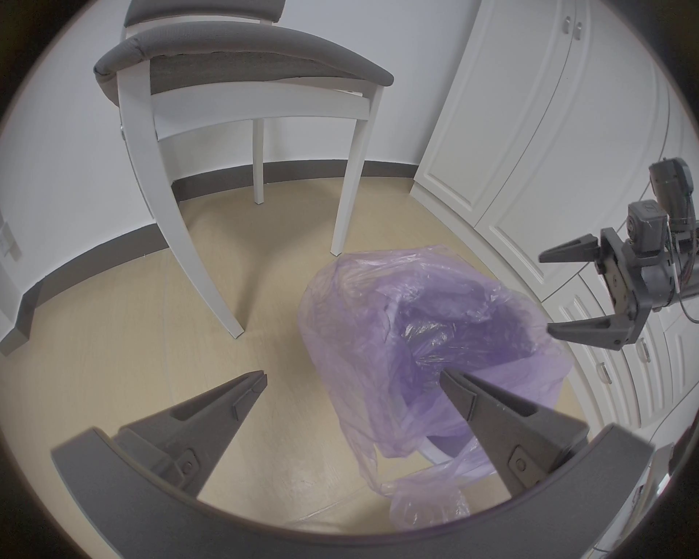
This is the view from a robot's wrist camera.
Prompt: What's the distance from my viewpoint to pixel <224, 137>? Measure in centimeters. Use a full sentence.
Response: From the lens, pixel <224, 137> is about 49.1 cm away.

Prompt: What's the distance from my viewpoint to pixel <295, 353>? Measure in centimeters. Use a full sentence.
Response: From the lens, pixel <295, 353> is about 35.3 cm away.

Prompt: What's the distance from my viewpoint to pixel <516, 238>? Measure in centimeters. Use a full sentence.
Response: From the lens, pixel <516, 238> is about 54.3 cm away.

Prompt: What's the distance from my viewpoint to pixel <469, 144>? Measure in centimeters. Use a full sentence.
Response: From the lens, pixel <469, 144> is about 56.5 cm away.

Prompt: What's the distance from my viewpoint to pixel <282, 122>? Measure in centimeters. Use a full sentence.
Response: From the lens, pixel <282, 122> is about 56.2 cm away.

